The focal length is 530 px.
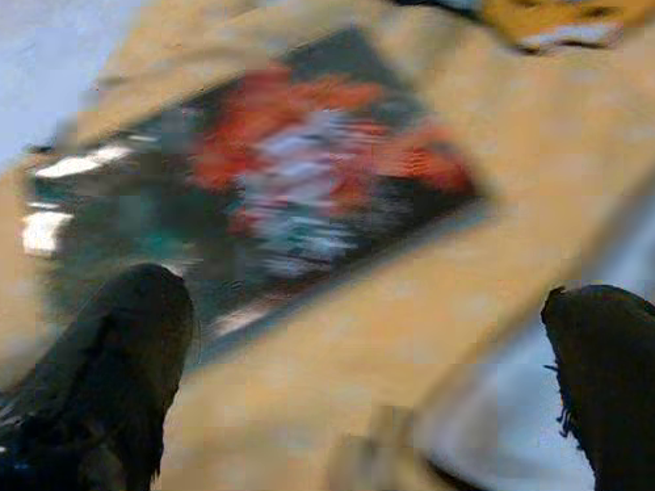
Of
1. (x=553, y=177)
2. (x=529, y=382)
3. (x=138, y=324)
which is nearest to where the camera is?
(x=138, y=324)

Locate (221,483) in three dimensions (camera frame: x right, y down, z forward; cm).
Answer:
(-4.0, 8.9, 19.7)

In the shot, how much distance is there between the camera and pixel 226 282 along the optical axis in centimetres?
22.6

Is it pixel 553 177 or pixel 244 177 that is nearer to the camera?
pixel 553 177

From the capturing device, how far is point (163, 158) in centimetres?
27.1

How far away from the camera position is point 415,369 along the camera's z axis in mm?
183

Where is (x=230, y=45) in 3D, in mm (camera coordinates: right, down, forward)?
(-55, -112, 300)

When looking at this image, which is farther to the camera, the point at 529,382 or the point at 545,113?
the point at 545,113

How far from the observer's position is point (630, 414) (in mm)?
75

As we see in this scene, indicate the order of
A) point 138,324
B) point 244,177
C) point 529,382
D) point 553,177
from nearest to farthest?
point 138,324 → point 529,382 → point 553,177 → point 244,177

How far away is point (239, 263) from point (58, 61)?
1.426 feet

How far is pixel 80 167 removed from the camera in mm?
282

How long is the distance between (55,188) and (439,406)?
8.77 inches

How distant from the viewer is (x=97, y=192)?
27.0 cm

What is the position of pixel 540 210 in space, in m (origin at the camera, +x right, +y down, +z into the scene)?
(0.079, -0.013, 0.199)

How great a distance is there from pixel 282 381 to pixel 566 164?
13.8 centimetres

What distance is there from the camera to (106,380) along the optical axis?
6.8cm

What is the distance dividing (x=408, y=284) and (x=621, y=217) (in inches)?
3.04

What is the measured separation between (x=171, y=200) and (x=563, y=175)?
0.173 meters

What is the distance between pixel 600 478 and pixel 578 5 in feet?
0.883

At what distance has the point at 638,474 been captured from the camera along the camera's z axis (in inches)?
2.87

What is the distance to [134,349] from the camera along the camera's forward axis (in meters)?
0.076
